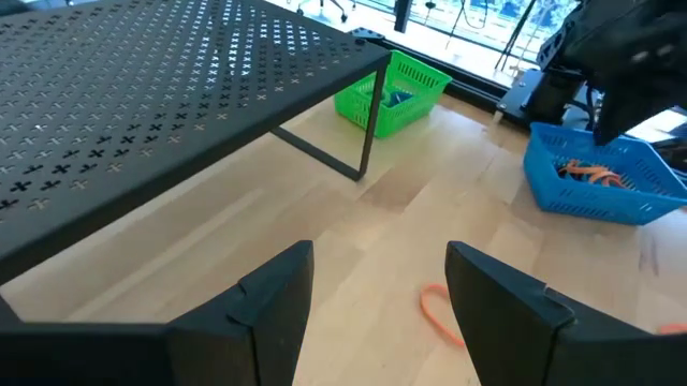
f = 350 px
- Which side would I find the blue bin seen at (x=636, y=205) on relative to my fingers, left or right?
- Right
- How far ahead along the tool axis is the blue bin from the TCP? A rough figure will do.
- 26 cm
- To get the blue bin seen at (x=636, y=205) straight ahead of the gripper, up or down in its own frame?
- Down
